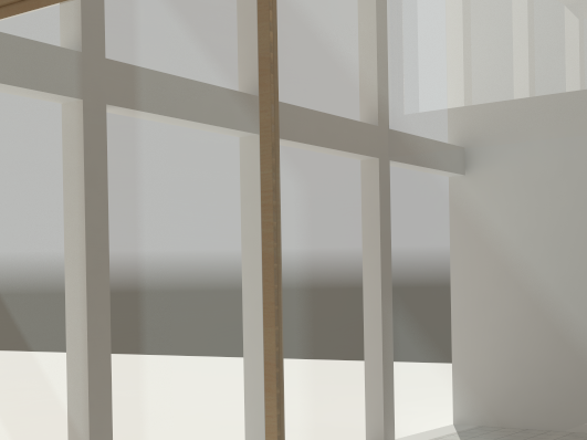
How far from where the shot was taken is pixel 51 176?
12.8 feet

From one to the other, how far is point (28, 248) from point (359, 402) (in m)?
1.67

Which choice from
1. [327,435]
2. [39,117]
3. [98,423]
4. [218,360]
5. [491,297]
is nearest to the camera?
[491,297]

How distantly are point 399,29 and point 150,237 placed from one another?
3.95ft

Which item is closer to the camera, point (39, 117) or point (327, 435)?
point (327, 435)

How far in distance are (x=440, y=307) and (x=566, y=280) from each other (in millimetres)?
385

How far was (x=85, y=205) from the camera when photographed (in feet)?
12.4

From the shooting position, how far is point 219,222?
3377 millimetres

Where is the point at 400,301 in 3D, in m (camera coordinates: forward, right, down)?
(2.91, 0.32, 0.24)

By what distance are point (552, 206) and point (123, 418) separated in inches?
71.4

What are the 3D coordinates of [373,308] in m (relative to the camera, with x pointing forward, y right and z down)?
(2.97, 0.24, 0.27)

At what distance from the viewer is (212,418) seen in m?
3.35

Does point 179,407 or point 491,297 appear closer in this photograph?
point 491,297

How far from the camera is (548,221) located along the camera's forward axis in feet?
8.71

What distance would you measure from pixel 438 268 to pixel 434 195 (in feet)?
0.70

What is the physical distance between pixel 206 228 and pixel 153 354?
516 millimetres

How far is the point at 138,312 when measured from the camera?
3585 millimetres

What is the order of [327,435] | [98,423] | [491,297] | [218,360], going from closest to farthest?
[491,297] < [327,435] < [218,360] < [98,423]

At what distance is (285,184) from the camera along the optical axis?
125 inches

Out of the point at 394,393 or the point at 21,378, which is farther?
the point at 21,378

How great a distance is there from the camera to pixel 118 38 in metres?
3.71

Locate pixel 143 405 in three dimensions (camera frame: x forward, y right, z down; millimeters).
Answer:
(3550, -550, 677)

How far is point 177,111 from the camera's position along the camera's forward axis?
3516 mm
